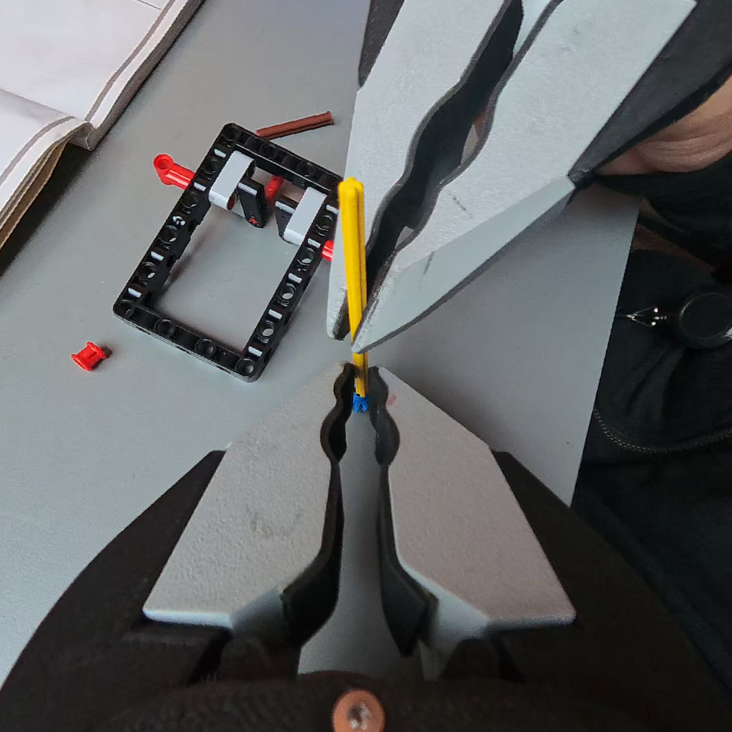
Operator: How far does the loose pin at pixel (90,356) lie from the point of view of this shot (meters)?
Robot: 0.154 m
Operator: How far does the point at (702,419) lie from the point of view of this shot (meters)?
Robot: 0.207 m
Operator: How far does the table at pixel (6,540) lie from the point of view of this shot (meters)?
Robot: 0.128 m
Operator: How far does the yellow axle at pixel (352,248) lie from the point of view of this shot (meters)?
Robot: 0.102 m
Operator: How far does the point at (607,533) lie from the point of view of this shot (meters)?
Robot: 0.184 m
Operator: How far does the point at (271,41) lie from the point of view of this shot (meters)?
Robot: 0.255 m
